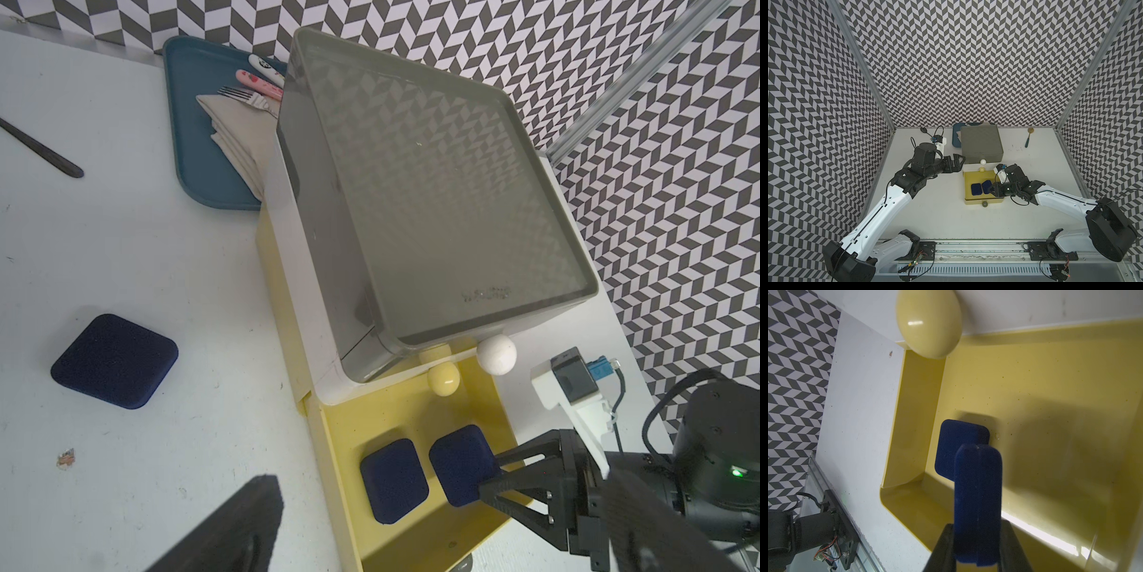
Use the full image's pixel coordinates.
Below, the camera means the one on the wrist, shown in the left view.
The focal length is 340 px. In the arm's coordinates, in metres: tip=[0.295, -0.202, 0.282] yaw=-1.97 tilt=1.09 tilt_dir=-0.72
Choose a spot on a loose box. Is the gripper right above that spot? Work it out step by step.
Loose box: at (113, 361)
Where the gripper would land: (266, 497)
Offset right in the image ≈ -0.132 m
Offset up in the image ≈ 0.084 m
Image right, in the arm's axes = (cos(yaw), sin(yaw)) = (cos(-1.97), sin(-1.97)) = (-0.389, -0.921)
Image up, in the arm's axes = (-sin(yaw), cos(yaw)) = (0.921, -0.389)
Move = offset right · image right + offset up · image up = -0.132 · (-0.389, -0.921) + 0.084 · (0.921, -0.389) = (0.129, 0.089) m
New position = tip + move = (0.295, -0.202) + (0.129, 0.089) = (0.424, -0.113) m
Distance to move = √(0.129² + 0.089²) = 0.157 m
Lined up (within 0.02 m)? 0.157 ≥ 0.02, so no
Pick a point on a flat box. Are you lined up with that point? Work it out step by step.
Flat box: at (394, 479)
Where the gripper would land: (266, 497)
Offset right in the image ≈ 0.111 m
Offset up in the image ≈ 0.015 m
Image right, in the arm's axes = (cos(yaw), sin(yaw)) = (cos(-1.97), sin(-1.97)) = (-0.389, -0.921)
Image up, in the arm's axes = (-sin(yaw), cos(yaw)) = (0.921, -0.389)
Move = offset right · image right + offset up · image up = 0.111 · (-0.389, -0.921) + 0.015 · (0.921, -0.389) = (-0.029, -0.108) m
New position = tip + move = (0.295, -0.202) + (-0.029, -0.108) = (0.266, -0.310) m
Distance to move = √((-0.029)² + (-0.108)²) = 0.112 m
Lined up (within 0.02 m)? 0.112 ≥ 0.02, so no
